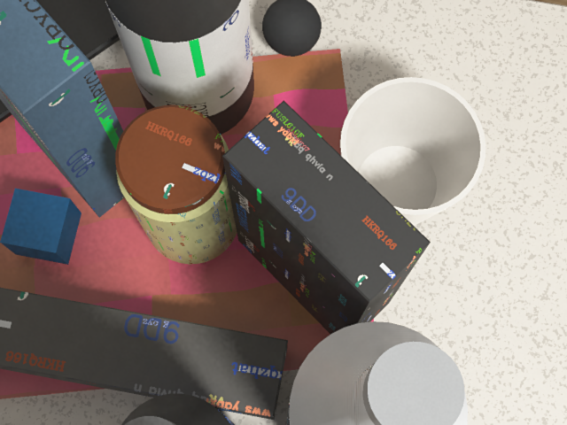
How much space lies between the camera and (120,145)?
48.6 centimetres

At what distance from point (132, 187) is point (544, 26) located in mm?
332

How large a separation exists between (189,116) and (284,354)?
0.512ft

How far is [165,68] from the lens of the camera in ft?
1.70

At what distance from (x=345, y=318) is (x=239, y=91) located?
167mm

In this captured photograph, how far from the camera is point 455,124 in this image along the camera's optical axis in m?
0.57

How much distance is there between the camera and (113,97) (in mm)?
636

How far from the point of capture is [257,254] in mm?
588

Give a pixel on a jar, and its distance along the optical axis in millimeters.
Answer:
[177, 182], 481 millimeters

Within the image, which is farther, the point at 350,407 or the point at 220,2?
the point at 220,2

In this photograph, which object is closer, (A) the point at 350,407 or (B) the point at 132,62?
(A) the point at 350,407

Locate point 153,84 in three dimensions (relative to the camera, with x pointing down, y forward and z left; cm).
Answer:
(-7.5, 54.8, 7.6)

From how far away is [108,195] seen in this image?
59.2cm

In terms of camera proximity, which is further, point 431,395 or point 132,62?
point 132,62

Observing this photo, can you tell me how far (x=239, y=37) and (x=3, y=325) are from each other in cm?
21.9

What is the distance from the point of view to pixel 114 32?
63.9 cm

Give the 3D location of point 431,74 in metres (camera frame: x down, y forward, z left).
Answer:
(-0.094, 0.644, -0.101)

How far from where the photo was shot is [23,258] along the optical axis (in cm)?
60.7
